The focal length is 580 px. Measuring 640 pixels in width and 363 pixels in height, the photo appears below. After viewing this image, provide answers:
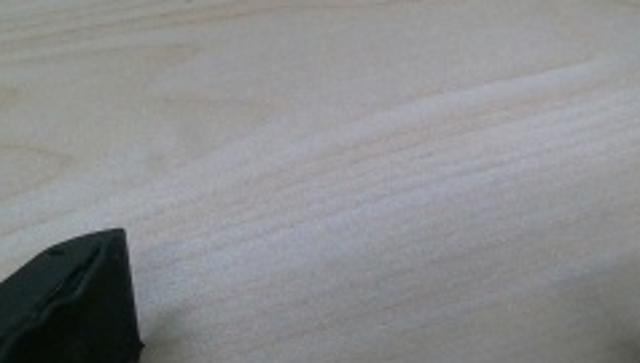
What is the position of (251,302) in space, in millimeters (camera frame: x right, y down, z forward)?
(-12, 22, 105)

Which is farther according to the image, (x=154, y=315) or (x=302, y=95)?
(x=302, y=95)

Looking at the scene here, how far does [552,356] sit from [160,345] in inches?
2.69

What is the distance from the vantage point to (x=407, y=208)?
0.369 feet

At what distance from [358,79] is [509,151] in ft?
0.12

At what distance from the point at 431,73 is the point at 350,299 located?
5.4 cm

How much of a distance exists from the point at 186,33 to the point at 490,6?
0.07 m

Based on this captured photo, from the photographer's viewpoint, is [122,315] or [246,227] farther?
[246,227]

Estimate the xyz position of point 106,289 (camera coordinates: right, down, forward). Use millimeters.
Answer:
(-30, 15, 82)

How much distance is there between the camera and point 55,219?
0.377 feet

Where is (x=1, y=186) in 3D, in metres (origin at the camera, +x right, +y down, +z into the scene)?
(-0.064, 0.001, 0.119)

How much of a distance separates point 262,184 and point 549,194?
0.06 meters

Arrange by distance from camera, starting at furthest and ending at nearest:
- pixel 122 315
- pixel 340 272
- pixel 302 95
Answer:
pixel 302 95, pixel 340 272, pixel 122 315

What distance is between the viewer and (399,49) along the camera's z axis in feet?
0.43

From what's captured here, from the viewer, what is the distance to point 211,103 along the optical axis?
127 mm

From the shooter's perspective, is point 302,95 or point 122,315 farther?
point 302,95

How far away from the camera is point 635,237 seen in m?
0.11

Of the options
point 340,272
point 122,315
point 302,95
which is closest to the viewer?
point 122,315

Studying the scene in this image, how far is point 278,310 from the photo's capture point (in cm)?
10.4

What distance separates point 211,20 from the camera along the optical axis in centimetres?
13.9

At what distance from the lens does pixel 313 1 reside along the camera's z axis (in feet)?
0.46

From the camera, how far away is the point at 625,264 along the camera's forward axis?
10.4 cm

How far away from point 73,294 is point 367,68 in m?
0.08
